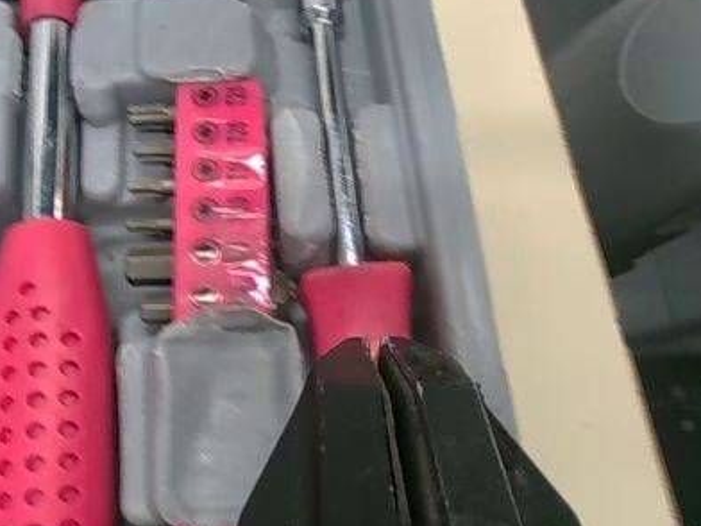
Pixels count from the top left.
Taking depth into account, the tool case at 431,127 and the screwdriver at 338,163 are 1.8 centimetres apart.
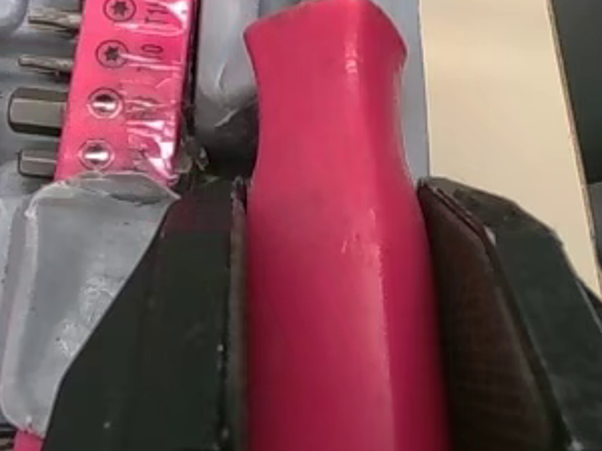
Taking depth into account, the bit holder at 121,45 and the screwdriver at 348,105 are 4.1 centimetres apart.
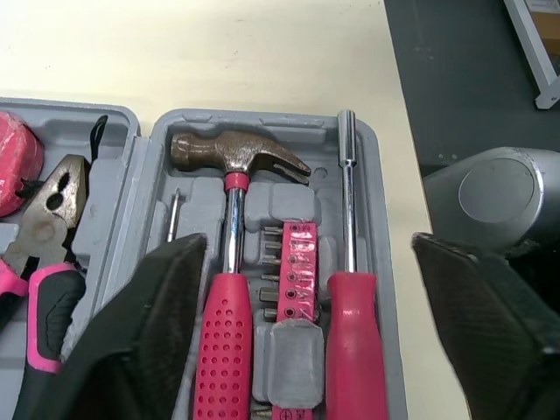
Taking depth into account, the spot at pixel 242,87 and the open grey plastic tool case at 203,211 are 10.0 centimetres apart.
